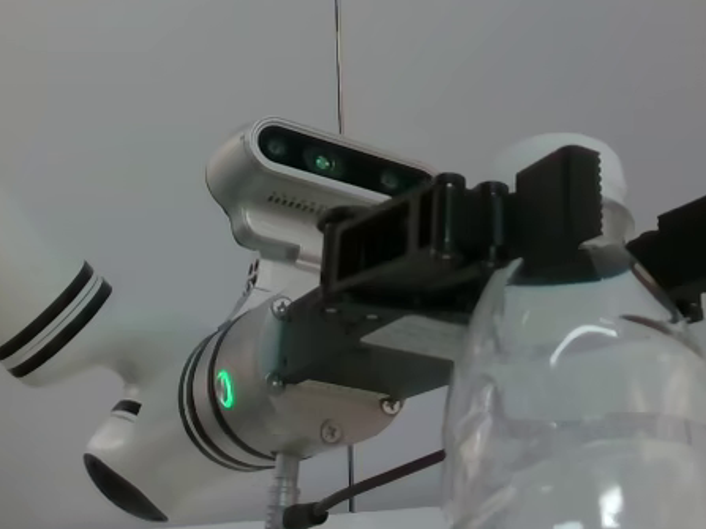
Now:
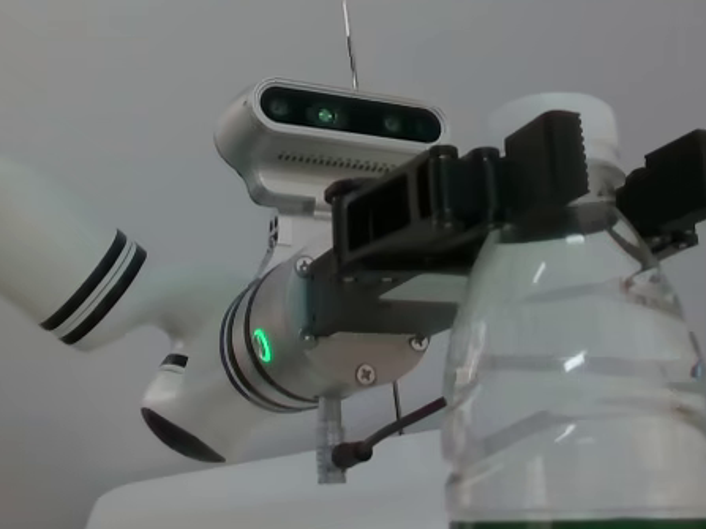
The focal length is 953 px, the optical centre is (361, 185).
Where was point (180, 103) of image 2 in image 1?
[162, 144]
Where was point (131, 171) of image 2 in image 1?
[104, 208]
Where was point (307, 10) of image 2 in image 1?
[300, 64]
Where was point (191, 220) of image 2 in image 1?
[160, 264]
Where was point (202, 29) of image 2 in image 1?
[193, 72]
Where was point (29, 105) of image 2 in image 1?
[6, 130]
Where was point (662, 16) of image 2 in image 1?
[652, 107]
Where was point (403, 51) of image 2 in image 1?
[392, 115]
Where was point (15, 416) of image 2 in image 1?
out of view
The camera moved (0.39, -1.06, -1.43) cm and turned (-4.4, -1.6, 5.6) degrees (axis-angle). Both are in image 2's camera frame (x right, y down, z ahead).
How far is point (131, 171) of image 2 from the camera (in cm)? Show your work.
Match in image 1: (104, 208)
Lens distortion: small
Without the rotation = (104, 208) rotated by (4.4, 1.6, -5.6) degrees = (132, 158)
Parallax in y = 158 - 171 = -13 px
Pixels from centre = 158 - 185 = -27 px
Depth = (focal length · move down - pixels from centre · move ahead) / parallax = (953 · (-1.06) - (-27) · (-1.43)) / (-13) = (-1010.18 - 38.61) / (-13) = -1048.79 / (-13) = 80.7 cm
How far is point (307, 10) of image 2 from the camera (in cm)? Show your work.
Match in image 1: (300, 64)
Lens distortion: small
Without the rotation = (300, 64) rotated by (4.4, 1.6, -5.6) degrees = (311, -6)
Parallax in y = -6 - 10 = -16 px
Pixels from centre = -6 - 185 = -191 px
Depth = (focal length · move down - pixels from centre · move ahead) / parallax = (953 · (-1.06) - (-191) · (-1.43)) / (-16) = (-1010.18 - 273.13) / (-16) = -1283.31 / (-16) = 80.2 cm
